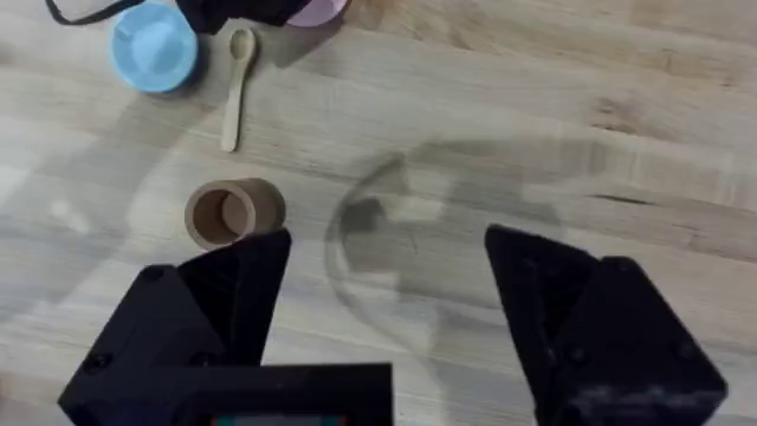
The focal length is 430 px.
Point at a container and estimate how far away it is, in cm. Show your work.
Position in the image: (232, 212)
Endpoints: (184, 223), (280, 194)
Span in pixels = sqrt((280 - 184)**2 + (223 - 194)**2) = 100 px
True span ~ 8.3 cm
Depth = focal length * true span / span in pixels = 430 * 8.3 / 100 = 35.7 cm
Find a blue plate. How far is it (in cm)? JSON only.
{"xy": [155, 47], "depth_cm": 38.5}
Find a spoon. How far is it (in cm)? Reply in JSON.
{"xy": [234, 91], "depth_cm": 38.7}
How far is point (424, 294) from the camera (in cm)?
39.8
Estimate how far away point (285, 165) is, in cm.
39.3
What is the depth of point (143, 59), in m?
0.386
